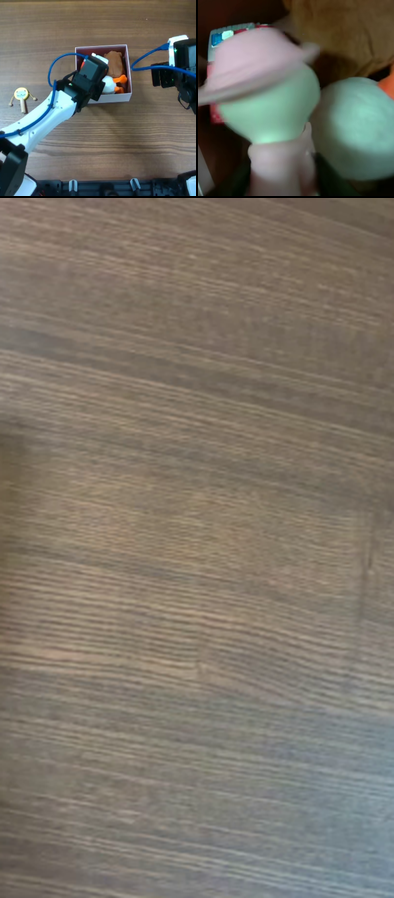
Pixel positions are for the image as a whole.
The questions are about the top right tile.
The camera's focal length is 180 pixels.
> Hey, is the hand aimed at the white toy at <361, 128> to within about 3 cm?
No
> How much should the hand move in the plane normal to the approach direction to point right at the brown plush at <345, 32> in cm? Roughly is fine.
4 cm right, 6 cm up
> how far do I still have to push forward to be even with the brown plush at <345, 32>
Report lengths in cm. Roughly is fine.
5 cm
